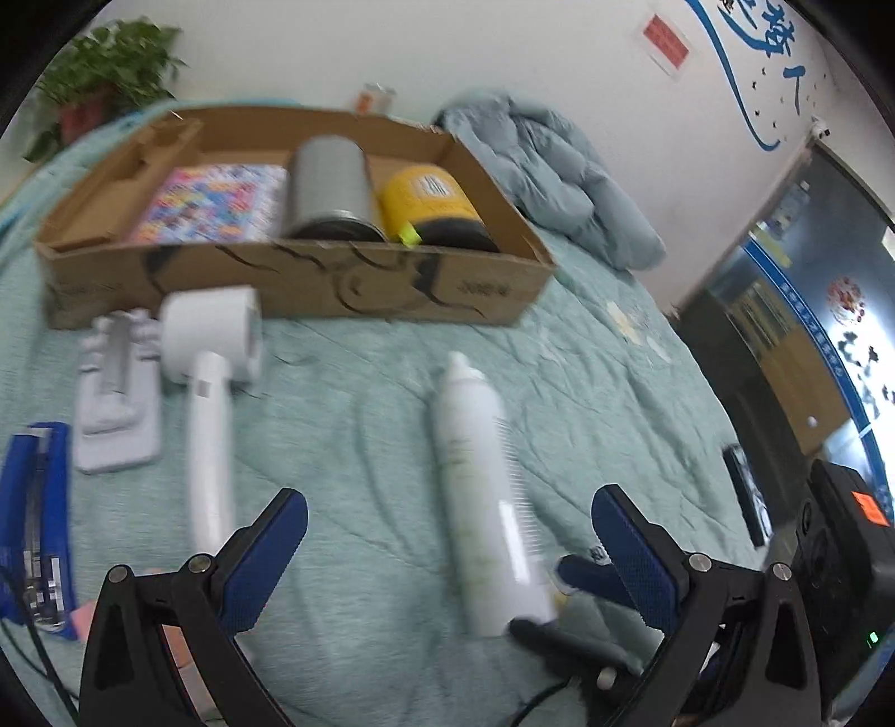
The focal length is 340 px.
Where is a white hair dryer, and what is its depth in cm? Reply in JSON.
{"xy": [209, 385], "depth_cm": 15.4}
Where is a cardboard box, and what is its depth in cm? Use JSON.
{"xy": [291, 279], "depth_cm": 20.7}
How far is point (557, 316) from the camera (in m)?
0.38
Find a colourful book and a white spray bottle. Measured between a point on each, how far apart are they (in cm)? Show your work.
Colourful book: pixel (215, 202), depth ≈ 22.5 cm
White spray bottle: pixel (483, 492), depth ≈ 19.4 cm
Offset in the image plane ≈ 32.5 cm
Depth offset = 22.5 − 19.4 = 3.1 cm
Distance = √(offset in the image plane² + depth offset²) = √(32.5² + 3.1²) = 32.6 cm
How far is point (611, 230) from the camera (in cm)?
52.6
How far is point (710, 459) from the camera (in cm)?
35.4
